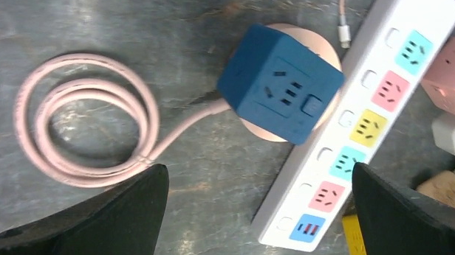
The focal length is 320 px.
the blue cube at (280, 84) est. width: 7.5 centimeters
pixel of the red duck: no red duck in view
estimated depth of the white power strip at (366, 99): 30.4 centimeters
